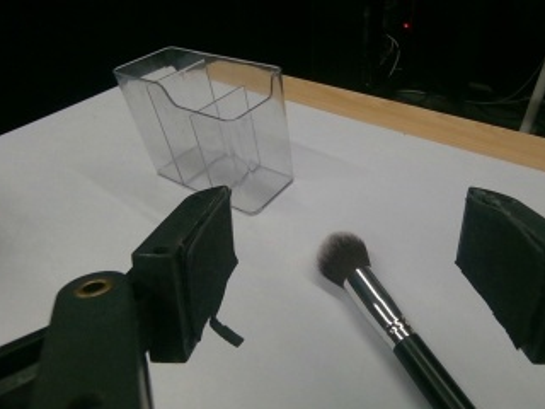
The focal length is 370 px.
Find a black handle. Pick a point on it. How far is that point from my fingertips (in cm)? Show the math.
Where the fingertips would meet: at (347, 225), depth ~ 11.2 cm
Black handle: at (435, 382), depth ~ 17.7 cm
Forward = object depth - fingertip depth = 17.7 - 11.2 = 6.5 cm
Right of the fingertips ~ 4.7 cm
Down from the fingertips ~ 7.9 cm
Distance = sqrt(forward**2 + right**2 + down**2) = sqrt(6.5**2 + 4.7**2 + 7.9**2) = 11.3 cm
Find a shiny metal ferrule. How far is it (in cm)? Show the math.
Location: (377, 305)
Opposite edges: (353, 273), (401, 338)
Size in the image = sqrt((401 - 353)**2 + (338 - 273)**2) = 81 px
Physical size ~ 4.6 cm
Distance = focal length * physical size / size in the image = 370 * 4.6 / 81 = 21.0 cm
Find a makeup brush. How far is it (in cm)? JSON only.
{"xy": [344, 266], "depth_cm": 22.8}
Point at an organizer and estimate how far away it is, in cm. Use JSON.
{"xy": [229, 97], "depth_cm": 29.2}
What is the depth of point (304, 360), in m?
0.21
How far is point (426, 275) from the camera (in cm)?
24.5
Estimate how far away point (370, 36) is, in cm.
154.8
